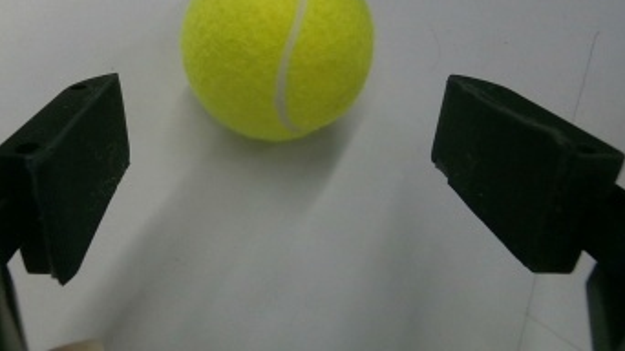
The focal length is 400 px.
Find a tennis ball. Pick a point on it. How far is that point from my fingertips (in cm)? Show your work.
Where the fingertips would meet: pixel (273, 114), depth: about 10.8 cm
Tennis ball: pixel (278, 33), depth: about 11.2 cm
Ahead = object depth - fingertip depth = 11.2 - 10.8 = 0.4 cm
Right of the fingertips: about 0.2 cm
Down from the fingertips: about -2.3 cm
Straight-line distance = sqrt(ahead^2 + right^2 + down^2) = sqrt(0.4^2 + 0.2^2 + (-2.3)^2) = 2.3 cm
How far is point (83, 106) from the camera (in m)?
0.083
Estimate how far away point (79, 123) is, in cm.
7.9
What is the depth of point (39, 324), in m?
0.115
